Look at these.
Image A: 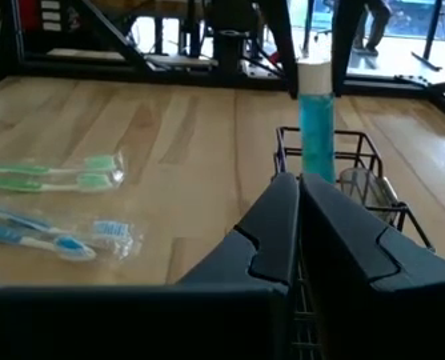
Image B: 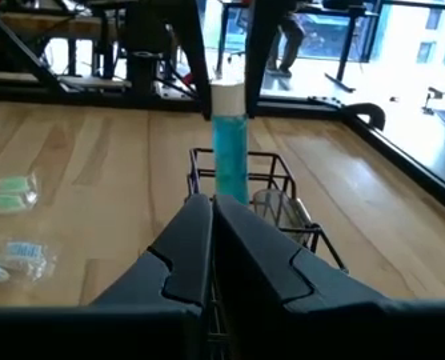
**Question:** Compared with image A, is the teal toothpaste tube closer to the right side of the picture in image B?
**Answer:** No.

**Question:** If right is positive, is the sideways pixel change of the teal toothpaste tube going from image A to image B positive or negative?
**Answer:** Negative.

